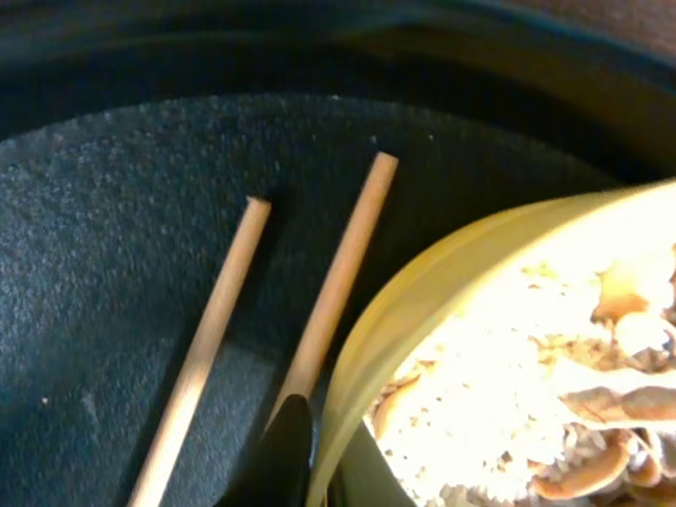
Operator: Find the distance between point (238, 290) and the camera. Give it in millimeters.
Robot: 100
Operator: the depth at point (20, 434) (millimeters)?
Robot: 107
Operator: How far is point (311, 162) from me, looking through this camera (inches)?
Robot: 3.7
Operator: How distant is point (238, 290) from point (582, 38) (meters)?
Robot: 0.087
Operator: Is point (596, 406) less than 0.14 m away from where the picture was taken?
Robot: yep
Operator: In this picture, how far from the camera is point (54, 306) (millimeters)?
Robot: 98
